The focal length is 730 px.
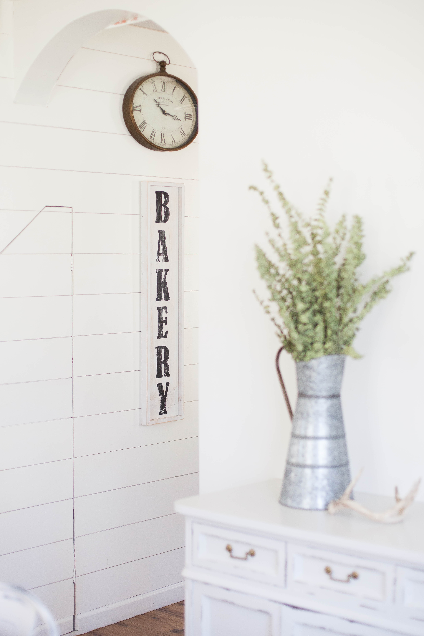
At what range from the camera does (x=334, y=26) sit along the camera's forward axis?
7.06 feet

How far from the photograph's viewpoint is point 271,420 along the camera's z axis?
2.38 meters

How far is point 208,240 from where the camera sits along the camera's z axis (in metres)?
2.48

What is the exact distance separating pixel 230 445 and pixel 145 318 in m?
1.29

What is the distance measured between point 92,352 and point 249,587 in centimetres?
177

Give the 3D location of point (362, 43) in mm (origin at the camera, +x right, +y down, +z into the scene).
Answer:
(434, -794, 2101)

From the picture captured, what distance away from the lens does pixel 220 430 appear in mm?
2471

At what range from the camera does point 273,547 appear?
186 centimetres

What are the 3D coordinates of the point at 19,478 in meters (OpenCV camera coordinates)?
(-0.85, 0.71, 3.21)

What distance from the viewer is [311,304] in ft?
6.25

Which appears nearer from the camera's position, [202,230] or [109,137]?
[202,230]

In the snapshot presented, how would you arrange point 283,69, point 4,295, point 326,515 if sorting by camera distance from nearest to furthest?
point 326,515 < point 283,69 < point 4,295

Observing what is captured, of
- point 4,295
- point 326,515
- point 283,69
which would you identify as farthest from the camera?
point 4,295

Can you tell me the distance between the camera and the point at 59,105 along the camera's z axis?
3321mm

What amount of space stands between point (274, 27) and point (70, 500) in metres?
2.25

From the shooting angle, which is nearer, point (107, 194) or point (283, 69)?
point (283, 69)

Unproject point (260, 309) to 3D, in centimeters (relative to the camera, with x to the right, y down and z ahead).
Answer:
(16, -3, 238)

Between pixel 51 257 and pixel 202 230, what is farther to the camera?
pixel 51 257

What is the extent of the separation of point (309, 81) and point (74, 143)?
1.49 meters

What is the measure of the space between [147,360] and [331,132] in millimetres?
1753

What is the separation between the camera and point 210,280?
8.14ft

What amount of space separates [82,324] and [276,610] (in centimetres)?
189

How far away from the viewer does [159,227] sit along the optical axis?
3.61 meters
